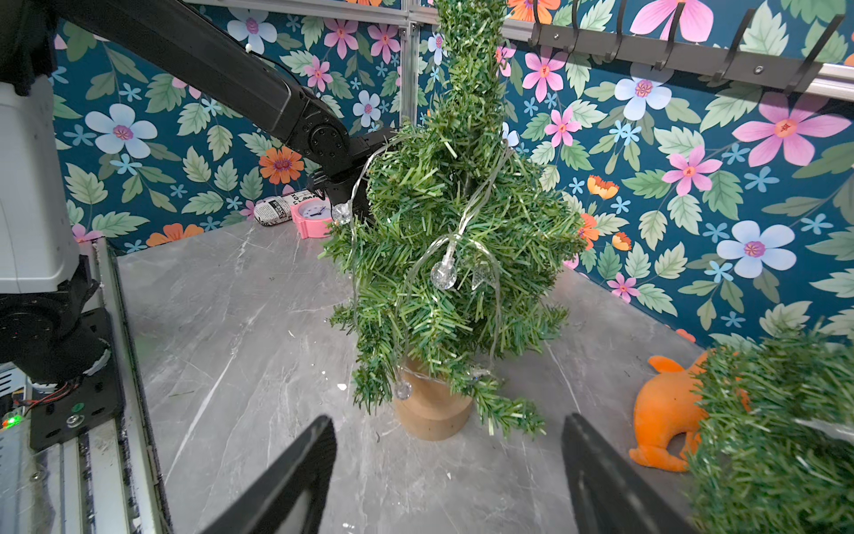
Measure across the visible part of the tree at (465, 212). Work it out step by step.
Physical size ~ 15.9 cm
Endpoints: (368, 190), (581, 239)
Size in pixels = sqrt((581 - 368)**2 + (239 - 190)**2) = 219 px
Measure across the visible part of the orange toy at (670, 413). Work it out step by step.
Physical size ~ 14.2 cm
Endpoints: (664, 469), (676, 362)
Size in pixels = sqrt((676 - 664)**2 + (469 - 362)**2) = 108 px
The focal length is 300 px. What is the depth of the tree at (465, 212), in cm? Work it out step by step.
Distance = focal length * physical size / size in pixels = 300 * 15.9 / 219 = 21.8 cm
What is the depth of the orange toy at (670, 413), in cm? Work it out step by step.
Distance = focal length * physical size / size in pixels = 300 * 14.2 / 108 = 39.4 cm
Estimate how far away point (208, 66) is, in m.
0.266
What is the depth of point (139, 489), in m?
0.315
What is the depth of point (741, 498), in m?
0.196
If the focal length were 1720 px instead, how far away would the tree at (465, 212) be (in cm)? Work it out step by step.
Distance = focal length * physical size / size in pixels = 1720 * 15.9 / 219 = 124.9 cm
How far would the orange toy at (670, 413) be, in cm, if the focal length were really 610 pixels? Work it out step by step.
Distance = focal length * physical size / size in pixels = 610 * 14.2 / 108 = 80.2 cm
